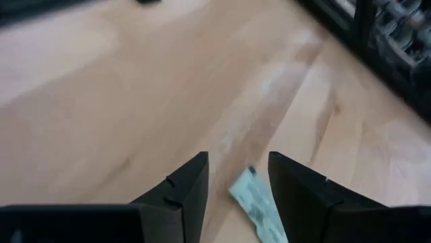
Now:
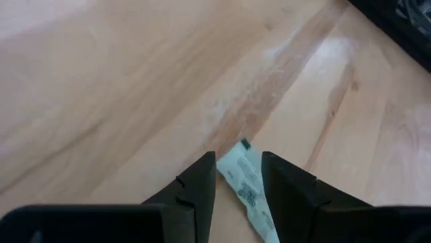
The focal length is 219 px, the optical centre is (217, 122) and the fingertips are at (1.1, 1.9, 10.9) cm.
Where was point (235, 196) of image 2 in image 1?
[246, 217]
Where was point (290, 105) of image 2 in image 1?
[285, 131]
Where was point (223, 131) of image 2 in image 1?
[233, 159]
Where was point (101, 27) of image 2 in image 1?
[125, 69]
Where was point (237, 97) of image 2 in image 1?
[241, 127]
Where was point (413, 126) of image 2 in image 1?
[383, 146]
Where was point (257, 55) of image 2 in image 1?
[256, 86]
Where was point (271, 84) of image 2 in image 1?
[268, 113]
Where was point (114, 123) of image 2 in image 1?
[142, 158]
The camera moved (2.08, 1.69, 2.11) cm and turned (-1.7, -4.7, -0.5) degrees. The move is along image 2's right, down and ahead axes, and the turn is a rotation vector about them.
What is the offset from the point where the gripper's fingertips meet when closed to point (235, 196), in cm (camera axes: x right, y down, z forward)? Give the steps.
Match in image 1: (246, 217)
Lens distortion: small
Without the rotation = (246, 217) rotated by (1.7, 4.7, 0.5) degrees = (263, 211)
Parallax in x = 263 − 235 = 28 px
Pixels from centre = 263 − 217 = 46 px
Depth = (focal length × move right − pixels from centre × move ahead) / parallax = (219 × 2.08 − 46 × 2.11) / 28 = (455.52 − 97.06) / 28 = 358.46 / 28 = 12.8 cm
Right of the camera = (x − centre x) × depth / focal length = (235 − 217) × 12.8 / 219 = 1.1 cm
Down from the camera = (y − centre y) × depth / focal length = (196 − 122) × 12.8 / 219 = 4.3 cm
From the fingertips = (right, down, depth) − fingertips = (1.1, 4.3, 12.8) − (1.1, 1.9, 10.9) = (0.0, 2.4, 1.9) cm
If I closed now, would that point be between the fingertips? no
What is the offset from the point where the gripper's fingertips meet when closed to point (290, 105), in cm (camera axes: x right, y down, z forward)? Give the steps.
Match in image 1: (285, 131)
Lens distortion: small
Without the rotation = (285, 131) rotated by (1.7, 4.7, 0.5) degrees = (305, 125)
Parallax in y = 125 − 105 = 20 px
Pixels from centre = 125 − 122 = 3 px
Depth = (focal length × move down − pixels from centre × move ahead) / parallax = (219 × 1.69 − 3 × 2.11) / 20 = (370.11 − 6.33) / 20 = 363.78 / 20 = 18.2 cm
Right of the camera = (x − centre x) × depth / focal length = (290 − 217) × 18.2 / 219 = 6.1 cm
Down from the camera = (y − centre y) × depth / focal length = (105 − 122) × 18.2 / 219 = -1.4 cm
From the fingertips = (right, down, depth) − fingertips = (6.1, -1.4, 18.2) − (1.1, 1.9, 10.9) = (5.0, -3.3, 7.3) cm
If I closed now, would that point be between the fingertips? no
